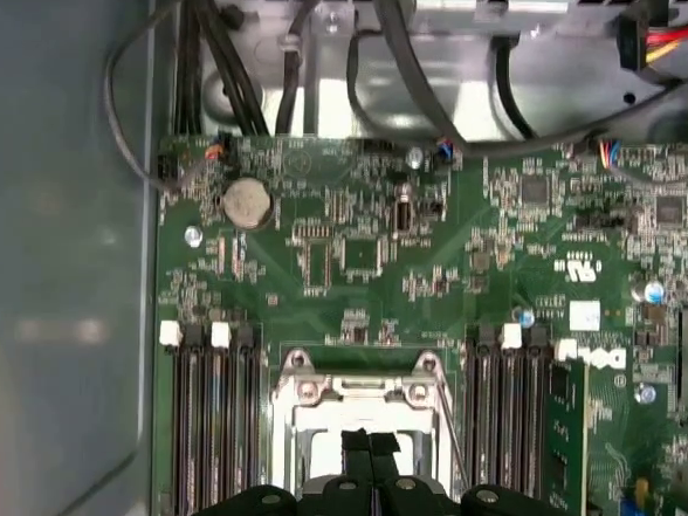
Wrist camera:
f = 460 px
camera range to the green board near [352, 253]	7.8 inches
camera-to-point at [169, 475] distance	7.6 inches
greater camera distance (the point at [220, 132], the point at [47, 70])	the point at [220, 132]
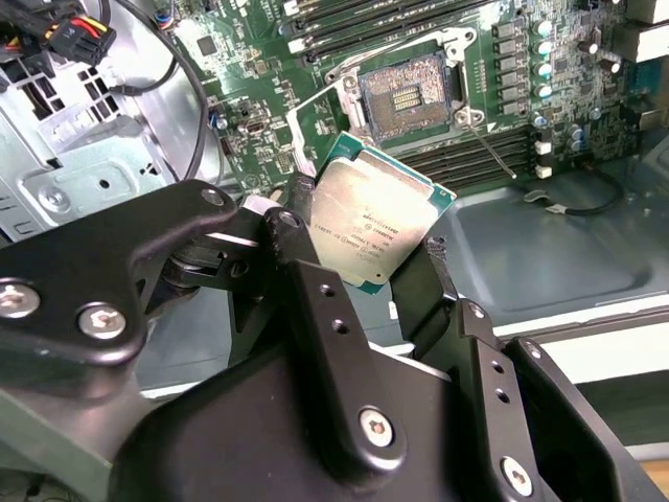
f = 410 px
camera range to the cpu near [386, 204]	5.5 inches
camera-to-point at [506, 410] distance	3.3 inches
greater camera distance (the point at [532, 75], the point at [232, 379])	the point at [532, 75]
